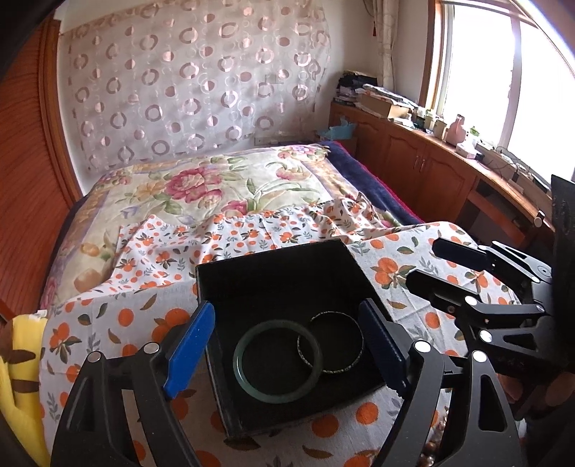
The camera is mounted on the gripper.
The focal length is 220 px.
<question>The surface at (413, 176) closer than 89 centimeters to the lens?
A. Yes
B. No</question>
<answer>B</answer>
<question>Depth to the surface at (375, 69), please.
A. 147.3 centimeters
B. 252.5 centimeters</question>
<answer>A</answer>
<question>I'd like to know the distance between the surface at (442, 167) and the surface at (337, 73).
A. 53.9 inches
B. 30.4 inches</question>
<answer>A</answer>
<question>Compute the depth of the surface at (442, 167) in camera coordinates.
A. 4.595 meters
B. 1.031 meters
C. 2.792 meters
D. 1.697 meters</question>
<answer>B</answer>
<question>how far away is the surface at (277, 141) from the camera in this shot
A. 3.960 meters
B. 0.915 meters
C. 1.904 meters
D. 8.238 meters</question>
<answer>C</answer>
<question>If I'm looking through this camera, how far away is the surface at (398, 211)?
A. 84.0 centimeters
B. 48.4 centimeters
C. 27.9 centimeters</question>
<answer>A</answer>
